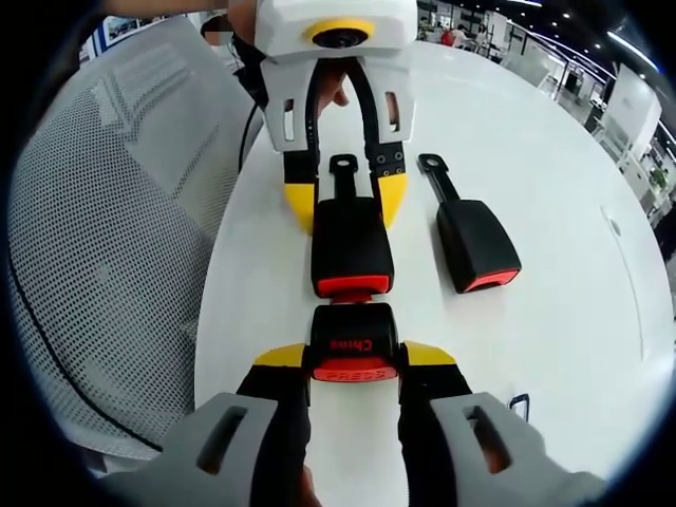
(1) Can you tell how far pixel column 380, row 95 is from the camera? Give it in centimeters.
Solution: 11.7
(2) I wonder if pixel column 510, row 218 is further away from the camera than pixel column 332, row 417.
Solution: yes
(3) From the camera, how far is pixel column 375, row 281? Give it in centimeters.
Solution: 13.3
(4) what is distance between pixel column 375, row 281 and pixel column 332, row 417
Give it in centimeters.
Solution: 9.3
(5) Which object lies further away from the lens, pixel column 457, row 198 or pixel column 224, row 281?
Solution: pixel column 457, row 198
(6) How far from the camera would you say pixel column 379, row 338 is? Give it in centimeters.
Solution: 11.5
